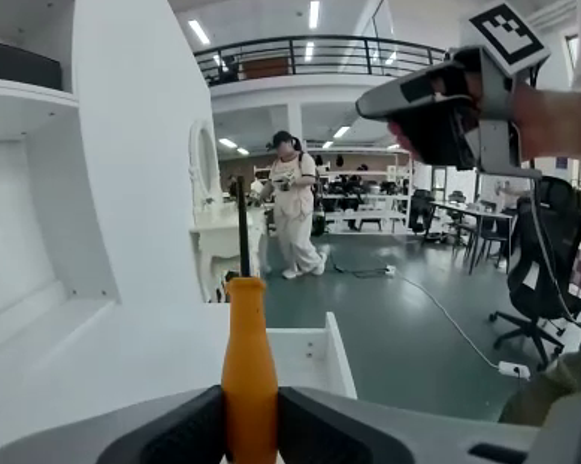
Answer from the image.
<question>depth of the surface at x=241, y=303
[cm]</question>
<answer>Roughly 10.4 centimeters from the viewpoint.</answer>
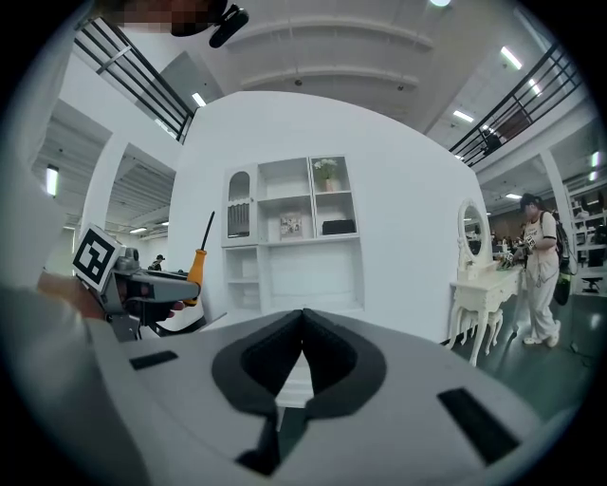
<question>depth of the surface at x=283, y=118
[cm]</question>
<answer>Roughly 128.8 centimeters from the viewpoint.</answer>
